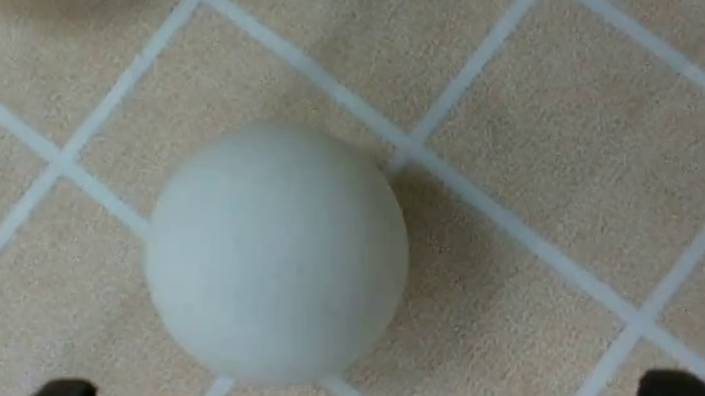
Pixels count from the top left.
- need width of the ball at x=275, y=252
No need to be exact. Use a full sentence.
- Measured across, the ball at x=275, y=252 comes to 0.04 m.
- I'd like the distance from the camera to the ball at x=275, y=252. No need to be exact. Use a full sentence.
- The ball at x=275, y=252 lies at roughly 0.16 m from the camera.
